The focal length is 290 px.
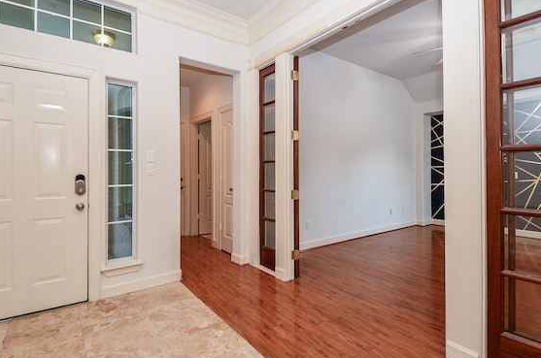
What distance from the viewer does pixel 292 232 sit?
3.29 m

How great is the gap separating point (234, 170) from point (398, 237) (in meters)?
3.46

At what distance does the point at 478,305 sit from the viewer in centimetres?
177

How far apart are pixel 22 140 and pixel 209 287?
2181 mm

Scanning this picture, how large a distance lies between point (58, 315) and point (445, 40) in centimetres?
358

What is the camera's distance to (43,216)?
97.3 inches

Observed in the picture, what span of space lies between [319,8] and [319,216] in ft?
9.98

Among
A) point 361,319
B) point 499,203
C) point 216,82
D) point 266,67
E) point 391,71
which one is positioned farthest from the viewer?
point 391,71

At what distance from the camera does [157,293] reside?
9.51ft

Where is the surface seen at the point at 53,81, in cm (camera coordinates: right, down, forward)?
(-192, -87, 248)

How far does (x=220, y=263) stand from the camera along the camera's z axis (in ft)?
12.7

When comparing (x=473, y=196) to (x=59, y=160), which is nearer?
(x=473, y=196)

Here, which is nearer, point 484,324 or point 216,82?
point 484,324

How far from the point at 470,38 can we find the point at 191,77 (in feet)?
14.3

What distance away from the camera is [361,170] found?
5.47 meters

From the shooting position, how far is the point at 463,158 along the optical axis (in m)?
1.81

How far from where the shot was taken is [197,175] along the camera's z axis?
218 inches

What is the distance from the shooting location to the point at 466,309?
1822mm

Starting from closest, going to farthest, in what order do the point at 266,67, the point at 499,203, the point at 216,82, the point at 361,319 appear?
the point at 499,203 → the point at 361,319 → the point at 266,67 → the point at 216,82

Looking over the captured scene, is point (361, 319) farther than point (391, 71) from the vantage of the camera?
No

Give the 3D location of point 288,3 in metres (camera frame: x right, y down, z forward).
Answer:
(0.19, -1.88, 3.06)

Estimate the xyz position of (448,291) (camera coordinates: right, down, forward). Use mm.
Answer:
(1131, 717, 1919)

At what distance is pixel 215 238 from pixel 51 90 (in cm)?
305
